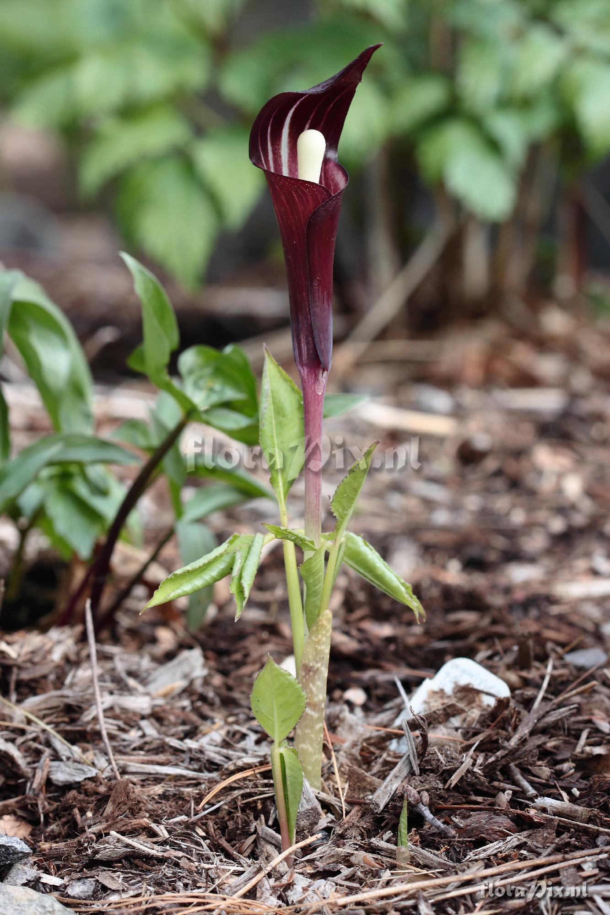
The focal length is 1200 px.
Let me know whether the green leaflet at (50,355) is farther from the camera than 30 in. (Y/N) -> N.
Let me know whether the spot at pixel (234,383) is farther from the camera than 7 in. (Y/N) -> Y.
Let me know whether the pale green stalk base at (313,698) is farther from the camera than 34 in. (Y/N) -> N.
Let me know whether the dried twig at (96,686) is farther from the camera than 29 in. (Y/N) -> N.
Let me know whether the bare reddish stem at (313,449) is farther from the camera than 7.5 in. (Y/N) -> Y.
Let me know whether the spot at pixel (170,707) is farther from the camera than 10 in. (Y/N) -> Y.
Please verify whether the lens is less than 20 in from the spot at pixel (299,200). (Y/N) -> Y.
